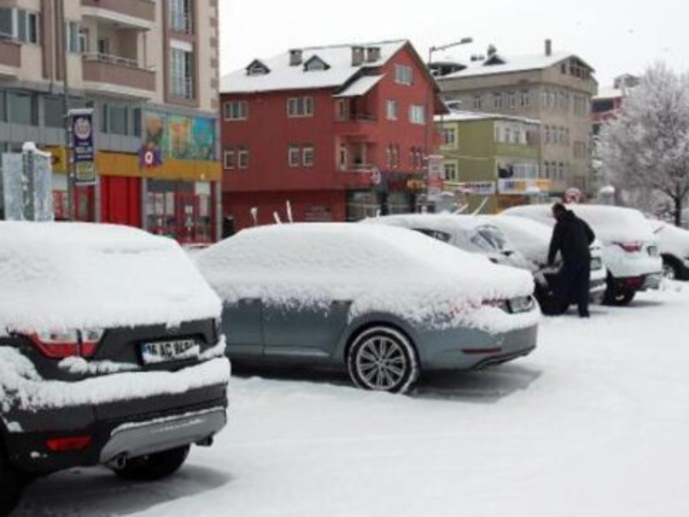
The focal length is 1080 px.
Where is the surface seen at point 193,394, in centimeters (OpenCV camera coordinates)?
(-89, 80, 633)

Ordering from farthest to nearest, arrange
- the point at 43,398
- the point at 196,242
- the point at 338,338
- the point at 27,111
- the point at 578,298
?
the point at 196,242 > the point at 27,111 > the point at 578,298 > the point at 338,338 > the point at 43,398

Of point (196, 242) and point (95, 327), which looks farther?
point (196, 242)

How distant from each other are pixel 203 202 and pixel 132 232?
1580 inches

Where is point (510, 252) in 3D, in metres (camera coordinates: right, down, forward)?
(2.26, -0.09, 14.62)

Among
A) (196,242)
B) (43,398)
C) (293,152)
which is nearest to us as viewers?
(43,398)

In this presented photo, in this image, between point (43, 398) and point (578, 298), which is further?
point (578, 298)

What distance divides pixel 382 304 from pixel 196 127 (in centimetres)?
3722

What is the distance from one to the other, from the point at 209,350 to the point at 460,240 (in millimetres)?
7701

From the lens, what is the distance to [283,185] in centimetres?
6566

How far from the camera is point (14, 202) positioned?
821 inches

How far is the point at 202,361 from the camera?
6530mm

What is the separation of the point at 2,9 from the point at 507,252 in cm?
2579

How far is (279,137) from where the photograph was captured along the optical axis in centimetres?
6610

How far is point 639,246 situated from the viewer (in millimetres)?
17681

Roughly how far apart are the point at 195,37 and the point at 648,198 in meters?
40.4

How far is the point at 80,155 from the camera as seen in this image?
21.1 m

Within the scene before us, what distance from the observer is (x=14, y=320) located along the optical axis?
228 inches

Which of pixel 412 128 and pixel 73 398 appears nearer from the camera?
pixel 73 398

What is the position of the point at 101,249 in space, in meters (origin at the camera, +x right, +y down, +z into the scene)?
(-1.43, -0.05, 6.33)

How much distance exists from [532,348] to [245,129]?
58298 millimetres

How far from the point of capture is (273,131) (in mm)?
66224

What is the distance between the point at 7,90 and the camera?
3487 centimetres
